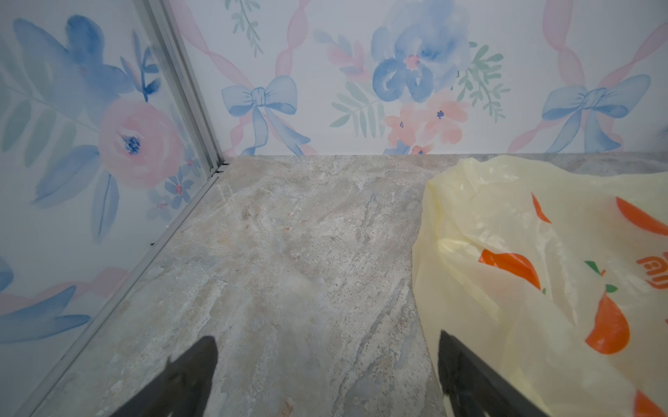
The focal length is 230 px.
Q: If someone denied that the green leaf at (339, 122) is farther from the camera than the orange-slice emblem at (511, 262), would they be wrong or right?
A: wrong
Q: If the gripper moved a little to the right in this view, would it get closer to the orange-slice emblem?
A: yes
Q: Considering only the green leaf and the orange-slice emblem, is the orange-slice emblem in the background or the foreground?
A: the foreground
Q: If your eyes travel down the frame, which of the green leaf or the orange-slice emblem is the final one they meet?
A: the orange-slice emblem
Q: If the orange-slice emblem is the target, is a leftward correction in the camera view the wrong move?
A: yes
